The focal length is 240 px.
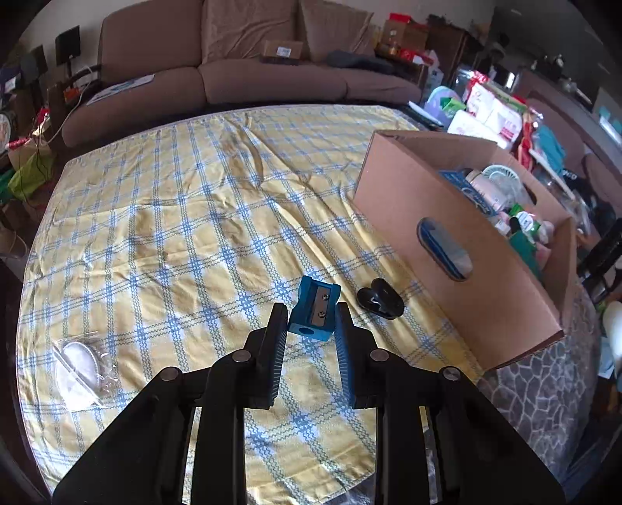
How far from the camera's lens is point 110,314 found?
0.142 m

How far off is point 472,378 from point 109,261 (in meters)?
0.347

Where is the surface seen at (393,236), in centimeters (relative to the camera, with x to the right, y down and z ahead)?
(8.2, -1.4, 22.4)

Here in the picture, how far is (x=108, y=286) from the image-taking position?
155 millimetres

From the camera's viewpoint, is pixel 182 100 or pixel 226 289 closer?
pixel 226 289

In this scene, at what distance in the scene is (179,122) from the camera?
0.354m

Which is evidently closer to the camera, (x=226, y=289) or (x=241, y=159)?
(x=226, y=289)

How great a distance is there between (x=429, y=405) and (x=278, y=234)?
0.183 meters

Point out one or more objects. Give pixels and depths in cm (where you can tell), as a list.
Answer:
- clear plastic bag (80, 369)
- black clip (381, 298): 17.2 cm
- blue pencil sharpener (315, 313): 12.4 cm
- open cardboard box (467, 280): 16.1 cm

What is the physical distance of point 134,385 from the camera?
11.5 cm

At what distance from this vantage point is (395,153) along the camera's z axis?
0.616ft

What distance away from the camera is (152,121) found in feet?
2.180

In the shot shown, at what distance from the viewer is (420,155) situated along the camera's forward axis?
237 mm

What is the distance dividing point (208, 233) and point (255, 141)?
7.13 inches

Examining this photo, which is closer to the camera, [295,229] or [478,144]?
[295,229]

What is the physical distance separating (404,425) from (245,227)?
0.202 metres

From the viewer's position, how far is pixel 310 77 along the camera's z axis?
0.842 meters

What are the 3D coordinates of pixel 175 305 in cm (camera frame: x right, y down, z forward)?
(-10.2, 4.1, 16.0)
